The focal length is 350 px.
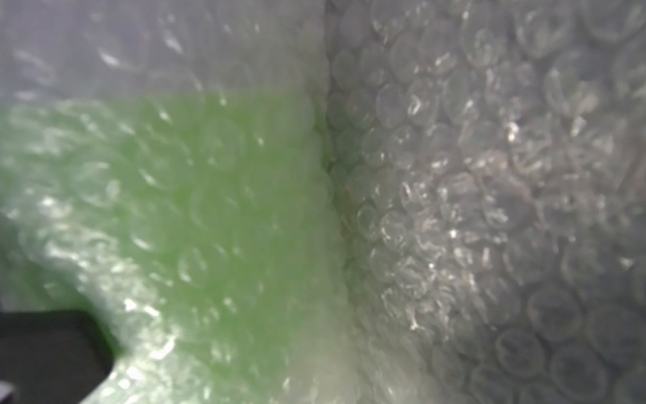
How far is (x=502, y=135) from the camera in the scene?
0.213ft

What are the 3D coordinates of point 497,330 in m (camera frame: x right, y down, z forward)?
(0.044, 0.030, 0.082)

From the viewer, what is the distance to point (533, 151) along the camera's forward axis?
62 mm

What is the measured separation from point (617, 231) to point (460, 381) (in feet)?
0.193

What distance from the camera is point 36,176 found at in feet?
0.218

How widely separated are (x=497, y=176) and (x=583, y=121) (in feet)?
0.052

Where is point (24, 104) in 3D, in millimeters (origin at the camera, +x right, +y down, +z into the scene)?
(-51, -15, 64)

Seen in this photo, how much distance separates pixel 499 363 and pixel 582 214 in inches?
1.73

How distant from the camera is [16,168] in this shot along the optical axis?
2.60 inches

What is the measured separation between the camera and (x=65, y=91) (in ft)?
0.209

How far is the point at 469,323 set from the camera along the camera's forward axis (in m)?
0.088

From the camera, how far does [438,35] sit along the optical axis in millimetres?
69

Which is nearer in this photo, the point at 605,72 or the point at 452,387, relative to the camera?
the point at 605,72

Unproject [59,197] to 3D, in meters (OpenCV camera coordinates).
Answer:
(-0.049, 0.000, 0.068)

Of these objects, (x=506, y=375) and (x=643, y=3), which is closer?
(x=643, y=3)

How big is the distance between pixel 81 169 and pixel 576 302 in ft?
0.321

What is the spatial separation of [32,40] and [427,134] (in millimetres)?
73

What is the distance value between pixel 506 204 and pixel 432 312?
0.133ft

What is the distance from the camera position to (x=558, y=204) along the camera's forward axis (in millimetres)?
62

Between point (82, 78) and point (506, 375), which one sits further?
point (506, 375)

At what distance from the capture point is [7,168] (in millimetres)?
66
